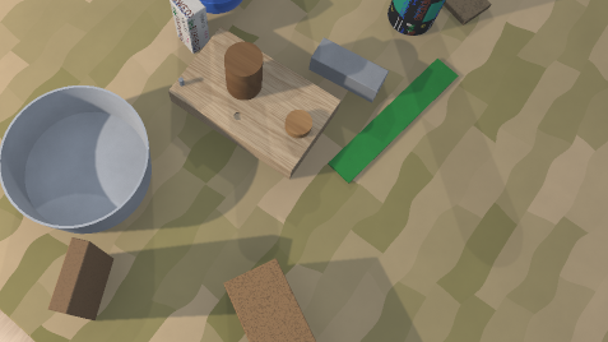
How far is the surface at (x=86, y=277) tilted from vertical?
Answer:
~0°
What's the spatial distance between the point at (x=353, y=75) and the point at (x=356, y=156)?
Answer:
~85 millimetres
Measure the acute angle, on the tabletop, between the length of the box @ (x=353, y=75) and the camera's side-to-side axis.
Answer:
~29°
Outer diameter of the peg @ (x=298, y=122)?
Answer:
~28 millimetres
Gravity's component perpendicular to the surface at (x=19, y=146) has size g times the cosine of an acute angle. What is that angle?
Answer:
~84°
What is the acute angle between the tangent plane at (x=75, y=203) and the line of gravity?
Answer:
~90°
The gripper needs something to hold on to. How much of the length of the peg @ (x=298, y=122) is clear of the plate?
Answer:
~11 millimetres
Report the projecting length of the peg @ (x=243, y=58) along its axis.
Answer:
~57 millimetres
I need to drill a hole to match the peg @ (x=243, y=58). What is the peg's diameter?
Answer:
~38 millimetres
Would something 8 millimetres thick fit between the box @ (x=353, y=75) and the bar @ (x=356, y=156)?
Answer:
yep
